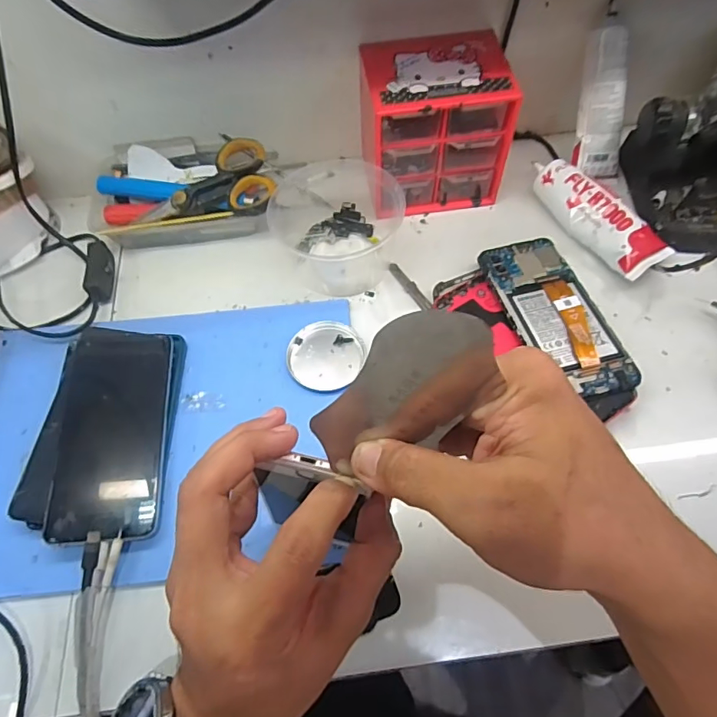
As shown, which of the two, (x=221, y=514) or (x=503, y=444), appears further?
(x=221, y=514)

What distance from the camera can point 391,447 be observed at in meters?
0.21

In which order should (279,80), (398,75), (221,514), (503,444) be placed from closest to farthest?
1. (503,444)
2. (221,514)
3. (398,75)
4. (279,80)

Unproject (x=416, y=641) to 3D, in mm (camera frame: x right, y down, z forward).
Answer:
(38, 185, 326)

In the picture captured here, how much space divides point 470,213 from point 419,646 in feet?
1.27

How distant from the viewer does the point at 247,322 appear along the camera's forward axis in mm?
446

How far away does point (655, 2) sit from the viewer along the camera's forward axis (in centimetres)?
45.5

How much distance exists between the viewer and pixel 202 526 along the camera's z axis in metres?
0.21

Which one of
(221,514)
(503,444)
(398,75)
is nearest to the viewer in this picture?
(503,444)

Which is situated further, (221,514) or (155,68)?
(155,68)

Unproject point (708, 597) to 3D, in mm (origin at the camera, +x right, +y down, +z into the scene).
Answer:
(123, 84, 176)

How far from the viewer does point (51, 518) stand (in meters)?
0.34

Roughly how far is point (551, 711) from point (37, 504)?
0.93m

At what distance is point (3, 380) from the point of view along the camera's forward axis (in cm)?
42.2

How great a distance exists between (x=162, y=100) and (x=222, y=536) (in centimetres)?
44.0

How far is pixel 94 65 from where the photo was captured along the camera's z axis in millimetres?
442

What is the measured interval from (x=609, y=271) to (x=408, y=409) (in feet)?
1.13

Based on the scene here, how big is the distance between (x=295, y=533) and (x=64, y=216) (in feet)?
1.57

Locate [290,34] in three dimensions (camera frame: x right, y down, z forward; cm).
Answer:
(-6.1, -29.0, 44.8)

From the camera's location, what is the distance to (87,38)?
0.42m

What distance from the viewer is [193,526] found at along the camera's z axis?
8.15 inches

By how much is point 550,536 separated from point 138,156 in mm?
505

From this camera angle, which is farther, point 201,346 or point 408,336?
point 201,346
